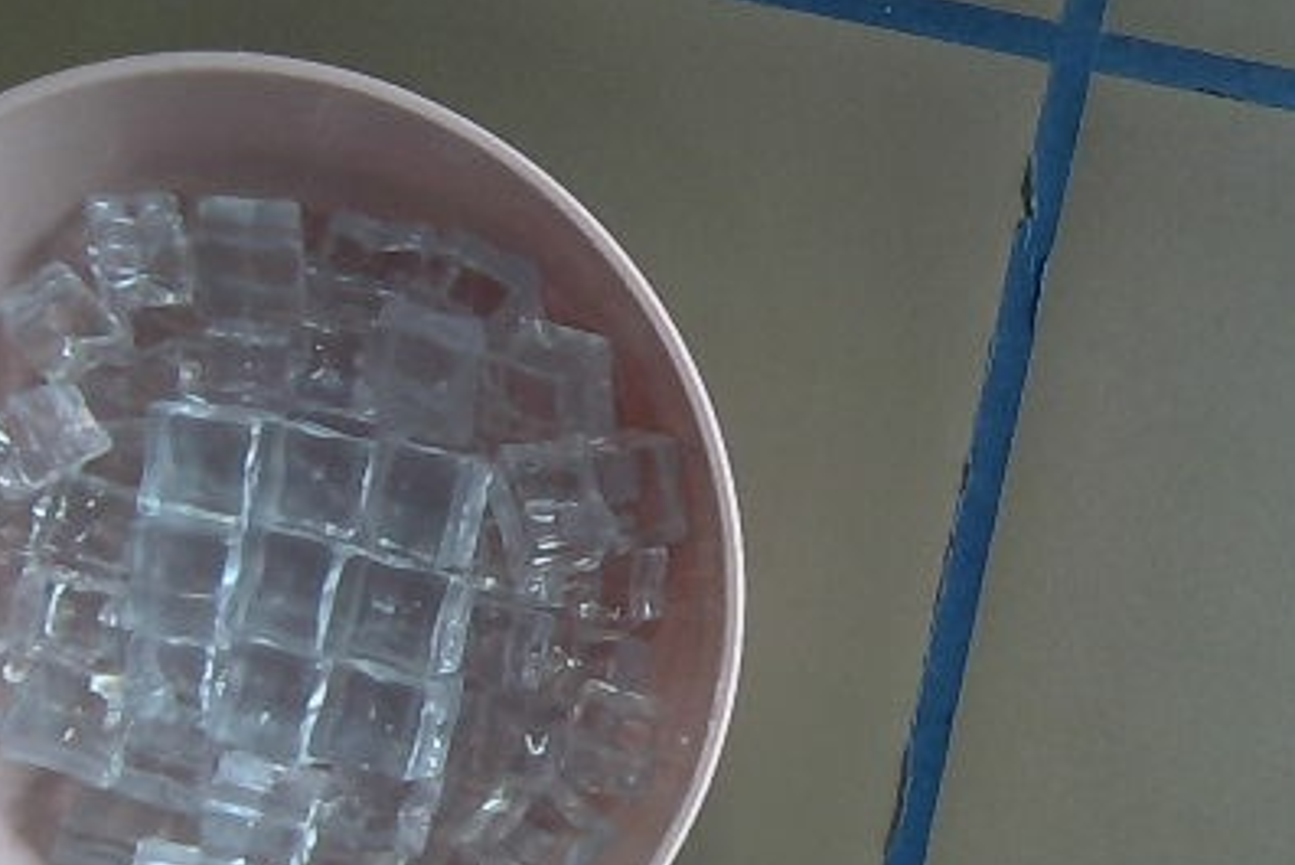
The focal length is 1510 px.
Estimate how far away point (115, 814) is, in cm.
33.5
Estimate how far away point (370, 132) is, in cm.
30.0
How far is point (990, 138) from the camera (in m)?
0.375
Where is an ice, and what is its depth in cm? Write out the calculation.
Location: (50, 314)
Edges: (33, 277), (90, 361)
Span in pixels = sqrt((90 - 33)**2 + (361 - 277)**2) = 102 px
True span ~ 2.1 cm
Distance = focal length * true span / span in pixels = 1510 * 2.1 / 102 = 31.1 cm
